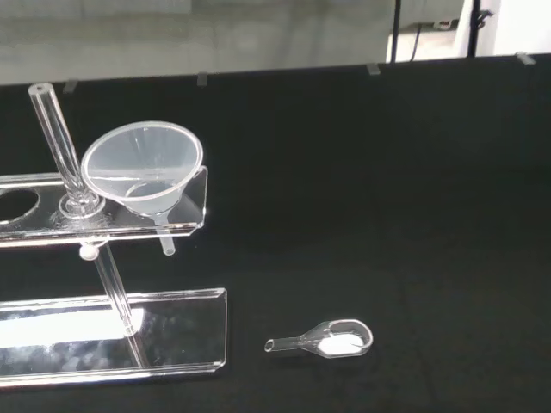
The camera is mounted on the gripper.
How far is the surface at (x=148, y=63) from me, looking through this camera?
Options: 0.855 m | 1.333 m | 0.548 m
1.333 m
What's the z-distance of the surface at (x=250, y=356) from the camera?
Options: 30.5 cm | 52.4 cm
52.4 cm
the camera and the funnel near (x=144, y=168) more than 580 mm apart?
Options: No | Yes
No
